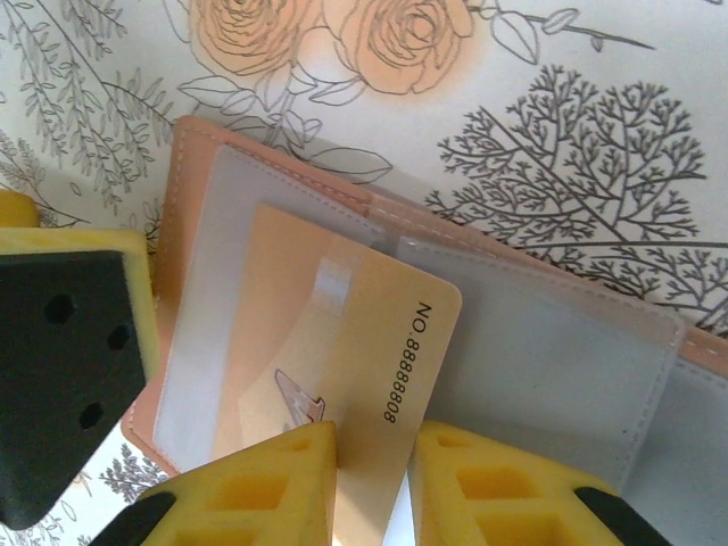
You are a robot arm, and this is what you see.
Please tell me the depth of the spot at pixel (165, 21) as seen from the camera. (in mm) 116mm.
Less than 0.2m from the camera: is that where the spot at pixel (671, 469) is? Yes.
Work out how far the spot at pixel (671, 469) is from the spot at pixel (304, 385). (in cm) 7.4cm.
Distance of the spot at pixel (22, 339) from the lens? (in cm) 7.8cm.
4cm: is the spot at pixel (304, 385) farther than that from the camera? Yes.
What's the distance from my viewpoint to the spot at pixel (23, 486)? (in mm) 85mm.
